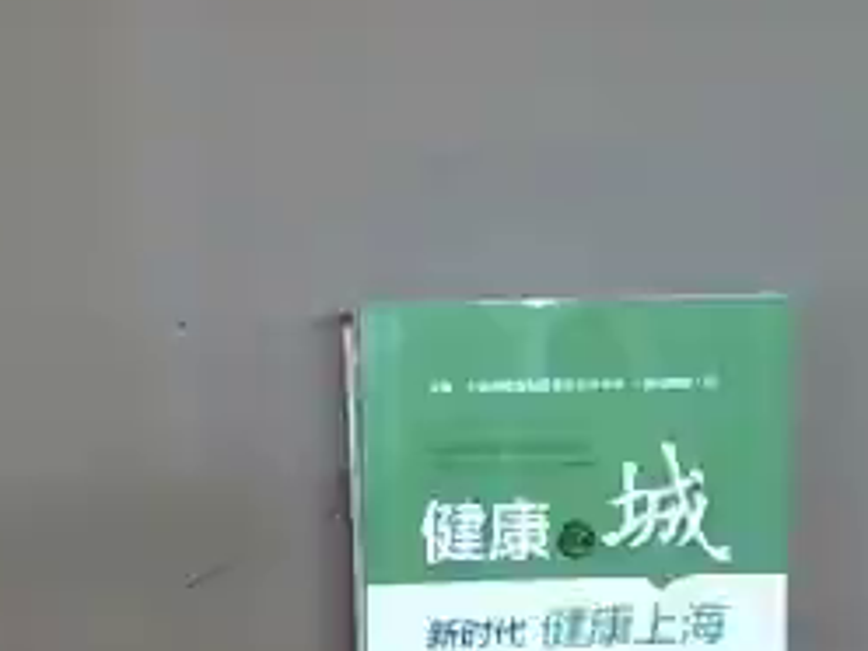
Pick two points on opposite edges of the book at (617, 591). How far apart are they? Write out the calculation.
Physical span: about 17.4 cm
Endpoints: (357, 595), (784, 590)
Span in pixels = sqrt((784 - 357)^2 + (595 - 590)^2) = 427 px
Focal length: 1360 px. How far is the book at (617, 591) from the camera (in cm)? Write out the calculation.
Distance = focal length * physical span / span in pixels = 1360 * 17.4 / 427 = 55.4 cm
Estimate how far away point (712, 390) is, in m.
0.55
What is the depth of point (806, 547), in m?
0.59
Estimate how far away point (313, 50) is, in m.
0.57
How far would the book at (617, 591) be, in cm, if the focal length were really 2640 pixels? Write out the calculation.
Distance = focal length * physical span / span in pixels = 2640 * 17.4 / 427 = 107.6 cm
